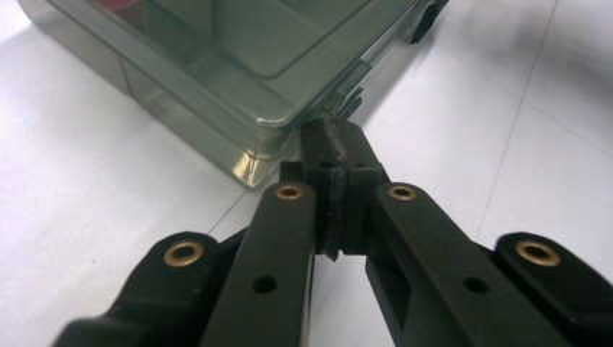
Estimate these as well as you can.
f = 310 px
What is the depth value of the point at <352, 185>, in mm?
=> 85 mm
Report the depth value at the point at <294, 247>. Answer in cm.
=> 6.1 cm
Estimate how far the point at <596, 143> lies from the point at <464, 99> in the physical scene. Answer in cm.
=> 9.4 cm
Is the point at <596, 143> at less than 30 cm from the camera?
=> yes
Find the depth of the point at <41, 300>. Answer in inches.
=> 3.6 in
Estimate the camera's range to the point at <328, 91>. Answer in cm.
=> 10.2 cm
